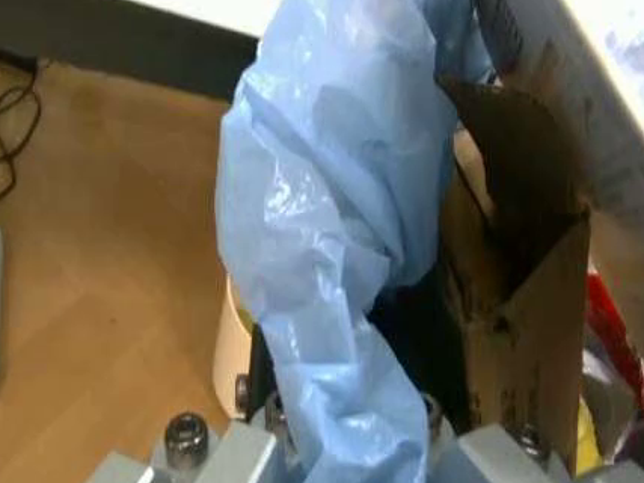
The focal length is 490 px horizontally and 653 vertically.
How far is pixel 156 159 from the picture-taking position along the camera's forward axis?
118.7 centimetres

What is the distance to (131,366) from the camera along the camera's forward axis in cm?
90.8

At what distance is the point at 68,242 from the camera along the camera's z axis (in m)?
0.99

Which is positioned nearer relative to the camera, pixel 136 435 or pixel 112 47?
pixel 112 47

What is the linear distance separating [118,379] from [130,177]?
398 millimetres

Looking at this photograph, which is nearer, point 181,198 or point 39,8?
point 39,8

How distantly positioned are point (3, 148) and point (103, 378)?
1.580 feet

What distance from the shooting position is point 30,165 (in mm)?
1043

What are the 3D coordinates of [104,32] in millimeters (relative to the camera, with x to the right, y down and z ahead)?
(-105, -75, 232)

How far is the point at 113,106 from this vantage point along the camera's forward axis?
3.999ft

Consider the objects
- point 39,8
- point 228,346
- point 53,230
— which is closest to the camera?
point 39,8

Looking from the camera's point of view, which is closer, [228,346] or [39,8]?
[39,8]

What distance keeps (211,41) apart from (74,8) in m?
0.06

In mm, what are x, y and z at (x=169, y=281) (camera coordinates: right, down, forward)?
(-330, 65, 1034)

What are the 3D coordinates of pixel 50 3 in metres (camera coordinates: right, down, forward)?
(-0.124, -0.081, 0.219)

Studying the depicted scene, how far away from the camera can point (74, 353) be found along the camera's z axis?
0.88 meters

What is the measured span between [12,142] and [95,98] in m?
0.22

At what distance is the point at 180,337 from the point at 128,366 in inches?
4.46

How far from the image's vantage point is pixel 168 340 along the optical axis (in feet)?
3.16

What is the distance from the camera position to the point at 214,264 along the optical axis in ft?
3.60

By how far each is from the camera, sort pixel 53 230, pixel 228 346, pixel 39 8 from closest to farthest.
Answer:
pixel 39 8
pixel 228 346
pixel 53 230

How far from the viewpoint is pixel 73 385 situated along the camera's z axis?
2.785ft

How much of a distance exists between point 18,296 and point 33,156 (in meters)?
0.29
